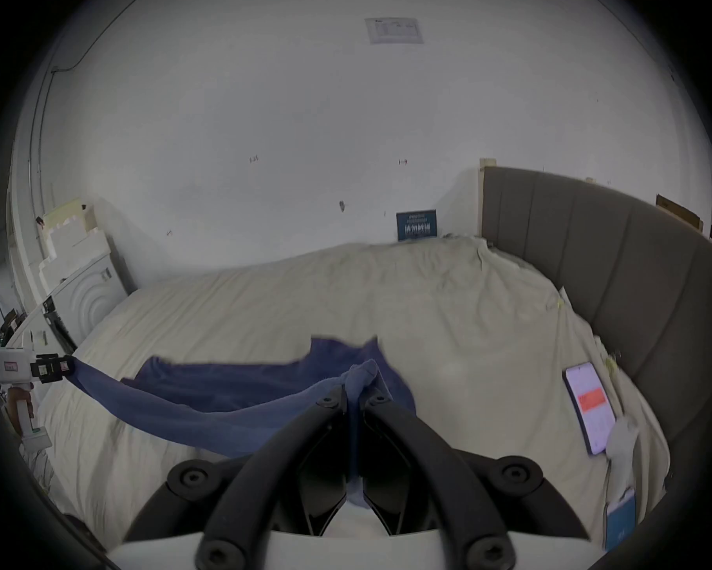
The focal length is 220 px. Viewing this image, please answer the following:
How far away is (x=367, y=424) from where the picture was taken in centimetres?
7.6

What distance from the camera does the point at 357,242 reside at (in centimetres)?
97.2

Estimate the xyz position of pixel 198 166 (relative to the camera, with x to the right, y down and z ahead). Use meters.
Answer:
(-0.743, -0.566, 0.781)

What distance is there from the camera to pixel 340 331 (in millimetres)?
464

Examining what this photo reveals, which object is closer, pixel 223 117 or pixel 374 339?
pixel 374 339

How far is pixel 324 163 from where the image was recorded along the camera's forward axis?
0.811 metres

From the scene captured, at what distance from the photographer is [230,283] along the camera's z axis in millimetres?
795

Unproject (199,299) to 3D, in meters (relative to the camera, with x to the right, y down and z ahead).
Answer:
(-0.600, 0.051, 0.717)

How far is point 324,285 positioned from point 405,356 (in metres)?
0.357

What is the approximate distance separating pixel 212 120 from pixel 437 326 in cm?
118.3

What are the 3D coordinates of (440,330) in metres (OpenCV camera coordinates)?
(0.168, 0.090, 0.415)

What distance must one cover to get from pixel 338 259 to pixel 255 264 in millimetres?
483

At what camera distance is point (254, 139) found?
747 mm

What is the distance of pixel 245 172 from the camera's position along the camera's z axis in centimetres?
81.5

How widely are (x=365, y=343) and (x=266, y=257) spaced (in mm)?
781

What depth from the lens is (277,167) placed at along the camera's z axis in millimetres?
813

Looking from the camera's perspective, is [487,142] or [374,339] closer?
[374,339]

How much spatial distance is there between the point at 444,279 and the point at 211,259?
110.5 cm

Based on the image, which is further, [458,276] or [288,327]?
[458,276]

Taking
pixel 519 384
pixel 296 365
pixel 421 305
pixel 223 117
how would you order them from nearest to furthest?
pixel 519 384 → pixel 296 365 → pixel 421 305 → pixel 223 117

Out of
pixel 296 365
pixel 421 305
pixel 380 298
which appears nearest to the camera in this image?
pixel 296 365

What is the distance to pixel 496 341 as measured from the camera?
1.163ft

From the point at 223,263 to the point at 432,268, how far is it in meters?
0.996
